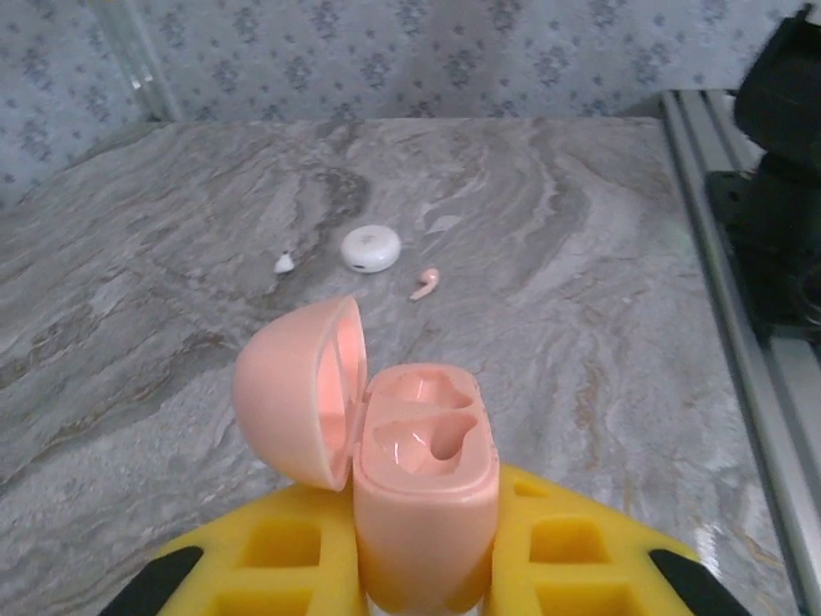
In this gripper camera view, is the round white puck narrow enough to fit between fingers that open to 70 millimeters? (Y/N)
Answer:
Y
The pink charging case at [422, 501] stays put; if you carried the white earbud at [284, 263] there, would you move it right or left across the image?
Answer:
Right
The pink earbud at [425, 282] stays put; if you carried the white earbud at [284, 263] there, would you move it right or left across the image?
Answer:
Right
